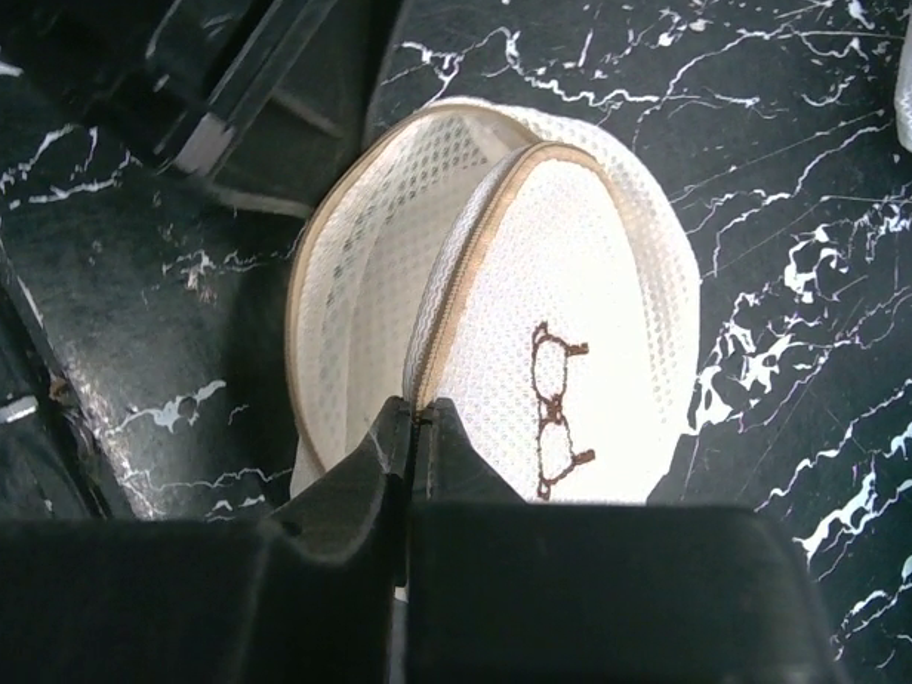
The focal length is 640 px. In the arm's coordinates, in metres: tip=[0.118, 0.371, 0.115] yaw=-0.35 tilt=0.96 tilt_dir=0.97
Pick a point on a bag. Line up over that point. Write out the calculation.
Bag: pixel (496, 280)
Going straight down, the gripper lands at: (341, 392)
Error right in the picture ≈ 0.026 m
Error up in the picture ≈ 0.033 m
Picture right, in the arm's axes = (cos(yaw), sin(yaw)) = (cos(-0.35), sin(-0.35)) = (0.939, -0.343)
Picture up, in the arm's axes = (-sin(yaw), cos(yaw)) = (0.343, 0.939)
Move = error right × picture right + error up × picture up = 0.026 × (0.939, -0.343) + 0.033 × (0.343, 0.939) = (0.036, 0.022) m
New position = tip + move = (0.118, 0.371) + (0.036, 0.022) = (0.154, 0.393) m
Distance to move = √(0.036² + 0.022²) = 0.042 m
Lined up already (within 0.02 m)? 0.042 ≥ 0.02, so no
